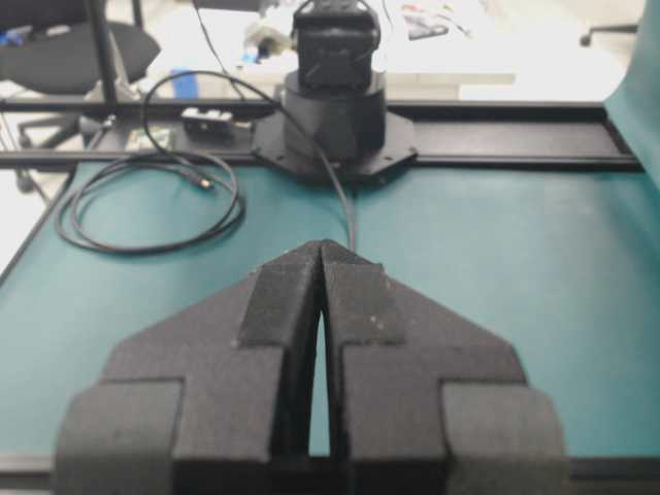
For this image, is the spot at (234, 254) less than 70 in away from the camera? yes
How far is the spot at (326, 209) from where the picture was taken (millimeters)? 799 mm
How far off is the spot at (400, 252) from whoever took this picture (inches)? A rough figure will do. 28 in
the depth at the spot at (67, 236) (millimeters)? 724 mm
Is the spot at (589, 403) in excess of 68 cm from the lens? no
